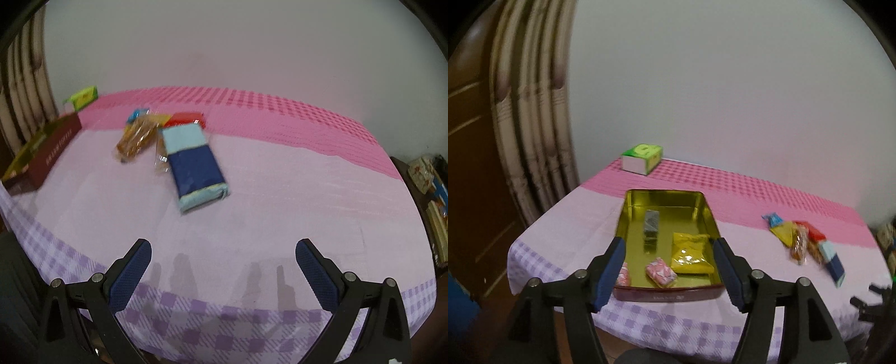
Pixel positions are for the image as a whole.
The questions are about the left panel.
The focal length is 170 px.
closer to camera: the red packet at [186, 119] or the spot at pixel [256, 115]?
Looks like the red packet at [186, 119].
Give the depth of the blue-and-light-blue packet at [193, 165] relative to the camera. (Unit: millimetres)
I'd estimate 188 millimetres.
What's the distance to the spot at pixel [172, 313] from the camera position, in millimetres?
It's 108 millimetres away.
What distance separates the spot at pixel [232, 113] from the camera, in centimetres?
Roughly 33.6 centimetres.
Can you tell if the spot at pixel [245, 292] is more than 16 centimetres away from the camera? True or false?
False.
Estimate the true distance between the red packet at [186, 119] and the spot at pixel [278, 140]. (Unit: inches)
Just about 6.1 inches.
